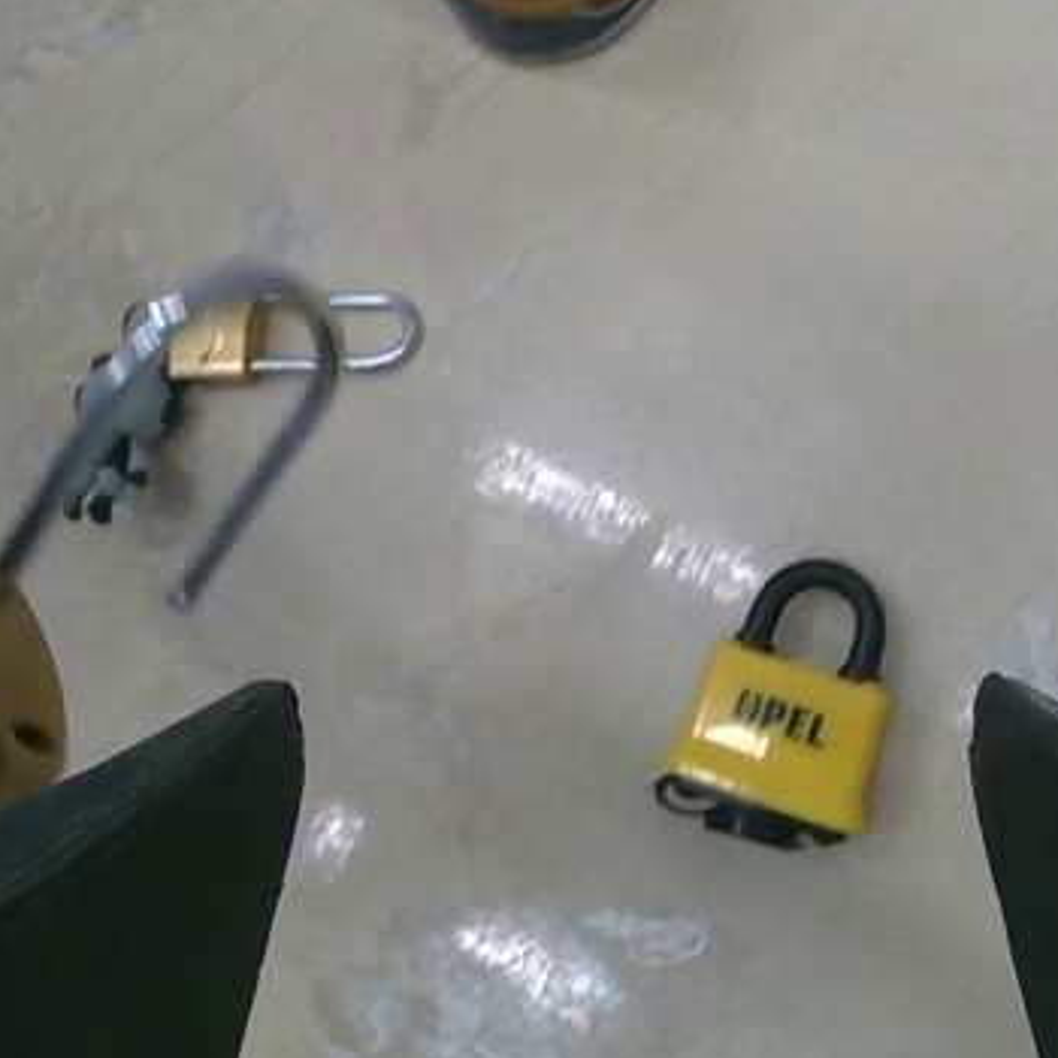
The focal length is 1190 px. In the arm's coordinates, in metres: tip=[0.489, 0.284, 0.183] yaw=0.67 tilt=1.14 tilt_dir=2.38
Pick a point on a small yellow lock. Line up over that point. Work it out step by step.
Small yellow lock: pixel (772, 763)
Going straight down, the gripper lands at: (810, 775)
Gap right in the image ≈ -0.009 m
Gap up in the image ≈ 0.003 m
Image right, in the arm's axes = (cos(yaw), sin(yaw)) = (cos(0.67), sin(0.67)) = (0.784, 0.621)
Image up, in the arm's axes = (-sin(yaw), cos(yaw)) = (-0.621, 0.784)
Move = gap right × image right + gap up × image up = -0.009 × (0.784, 0.621) + 0.003 × (-0.621, 0.784) = (-0.009, -0.003) m
New position = tip + move = (0.489, 0.284) + (-0.009, -0.003) = (0.480, 0.281) m
Length of the move = √((-0.009)² + (-0.003)²) = 0.009 m
Lined up before moving (within 0.02 m)? 0.009 < 0.02, so yes
